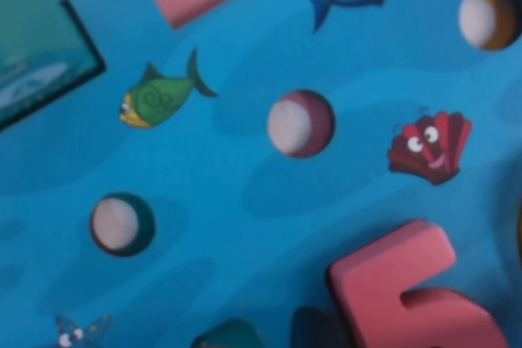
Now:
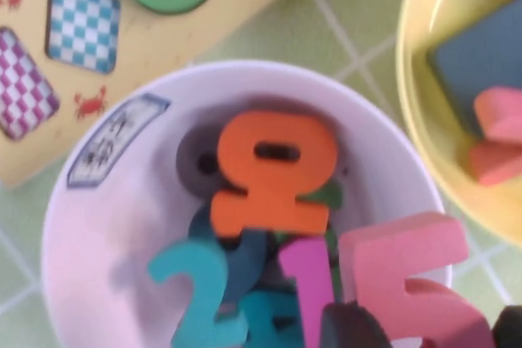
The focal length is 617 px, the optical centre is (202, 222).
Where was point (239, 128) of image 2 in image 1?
out of view
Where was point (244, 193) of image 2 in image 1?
out of view
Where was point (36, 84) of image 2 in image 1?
out of view
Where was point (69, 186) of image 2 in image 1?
out of view
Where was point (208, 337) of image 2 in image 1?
out of view
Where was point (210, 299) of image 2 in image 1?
out of view
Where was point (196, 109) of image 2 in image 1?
out of view
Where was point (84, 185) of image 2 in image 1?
out of view
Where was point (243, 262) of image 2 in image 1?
out of view
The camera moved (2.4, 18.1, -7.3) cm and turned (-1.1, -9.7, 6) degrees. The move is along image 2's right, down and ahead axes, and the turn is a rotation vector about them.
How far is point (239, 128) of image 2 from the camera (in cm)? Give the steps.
Match in image 1: out of view, so can't triangulate
Depth ~ 19.6 cm
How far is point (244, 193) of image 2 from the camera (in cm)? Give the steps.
Match in image 1: out of view, so can't triangulate
Depth ~ 20.1 cm
